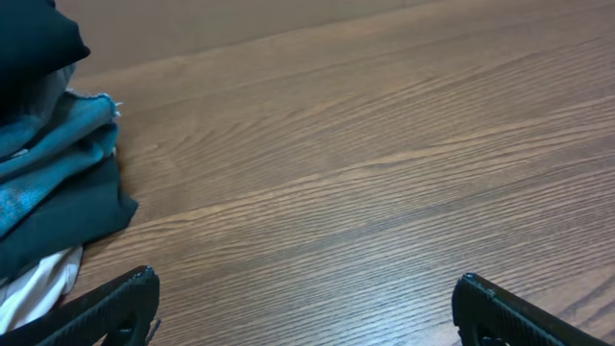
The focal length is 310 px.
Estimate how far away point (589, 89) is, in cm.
36.6
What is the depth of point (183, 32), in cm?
53.2
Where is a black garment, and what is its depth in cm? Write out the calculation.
Position in the image: (86, 210)
Opposite edges: (46, 198), (71, 246)
Size in pixels = √((71 - 46)² + (246 - 198)²) = 54 px
Actual size ≈ 4.4 cm
Distance = focal length · actual size / size in pixels = 310 · 4.4 / 54 = 25.3 cm
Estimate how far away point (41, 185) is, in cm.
24.4
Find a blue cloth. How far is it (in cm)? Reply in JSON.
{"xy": [73, 143], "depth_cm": 27.9}
